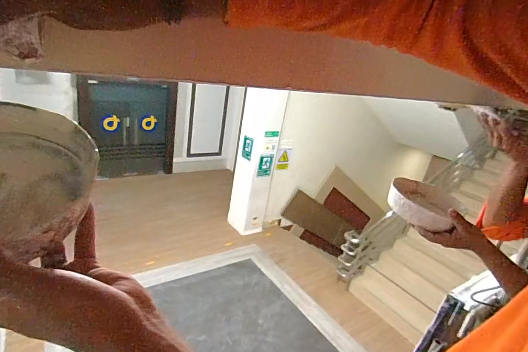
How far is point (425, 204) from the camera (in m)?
0.749
